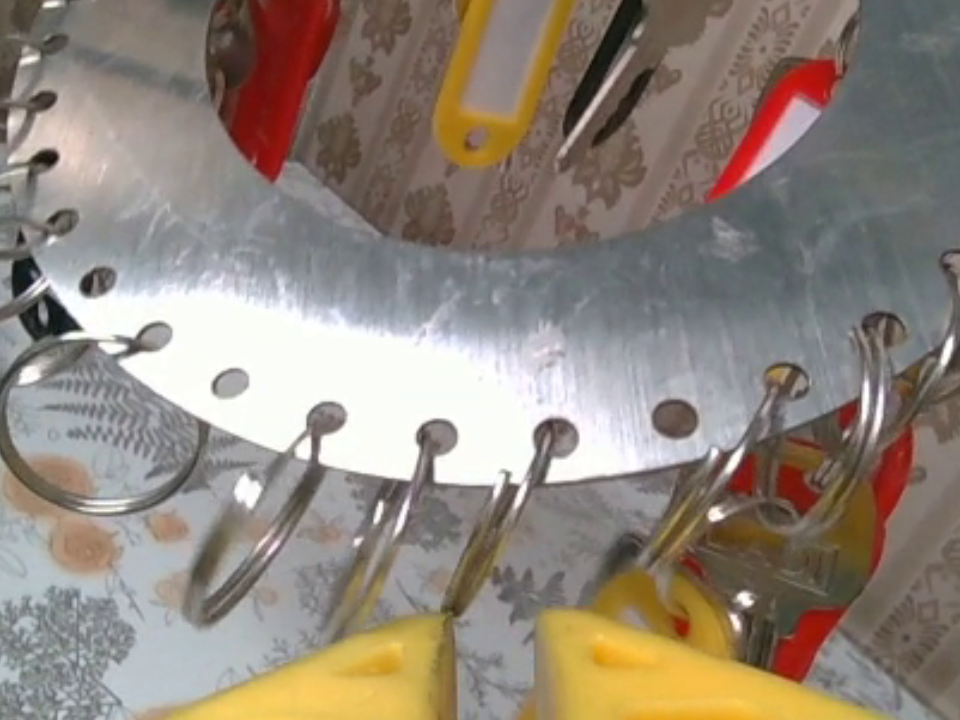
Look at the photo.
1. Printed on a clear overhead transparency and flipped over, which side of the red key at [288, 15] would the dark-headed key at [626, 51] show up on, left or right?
Left
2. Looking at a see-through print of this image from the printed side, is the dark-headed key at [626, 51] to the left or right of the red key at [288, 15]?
Right
